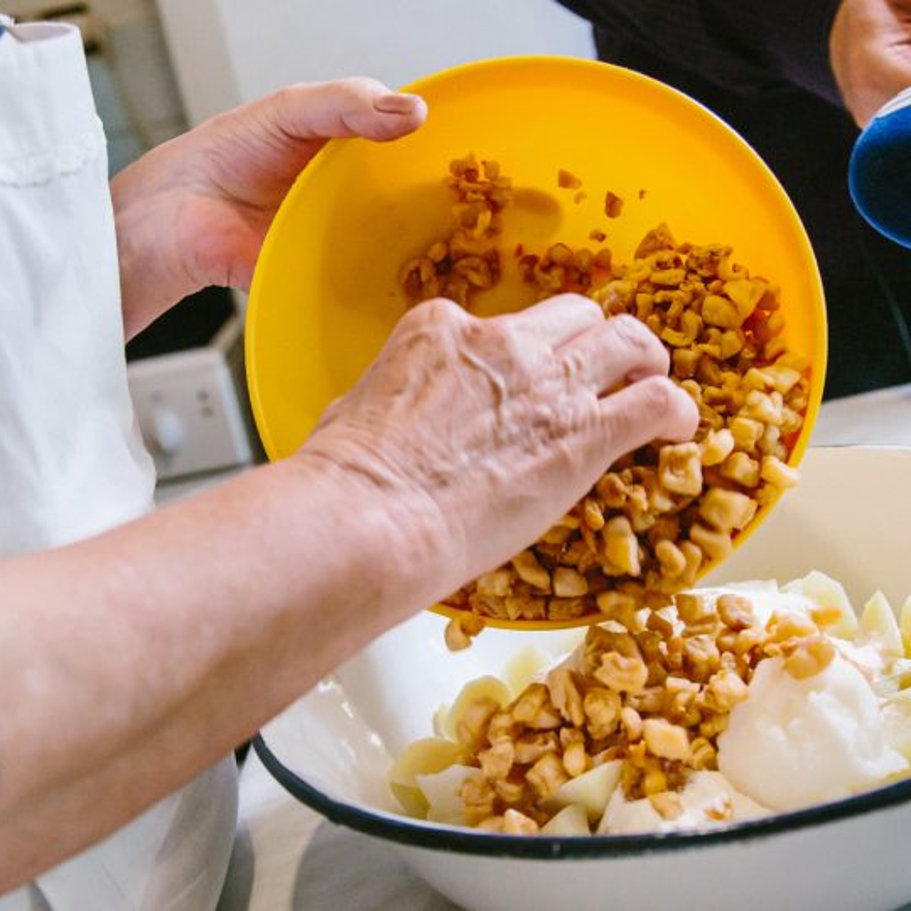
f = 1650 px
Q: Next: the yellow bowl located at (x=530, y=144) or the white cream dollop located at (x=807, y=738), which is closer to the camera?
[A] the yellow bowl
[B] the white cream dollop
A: B
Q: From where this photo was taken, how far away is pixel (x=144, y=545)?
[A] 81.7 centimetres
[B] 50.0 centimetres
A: B
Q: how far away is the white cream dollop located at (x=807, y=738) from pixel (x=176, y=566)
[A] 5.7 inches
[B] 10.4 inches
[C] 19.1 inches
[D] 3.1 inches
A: B
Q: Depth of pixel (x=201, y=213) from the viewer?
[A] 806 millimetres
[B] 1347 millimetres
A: A
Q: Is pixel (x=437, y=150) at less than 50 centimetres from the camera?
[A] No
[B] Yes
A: A
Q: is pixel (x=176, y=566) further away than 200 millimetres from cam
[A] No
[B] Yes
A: B
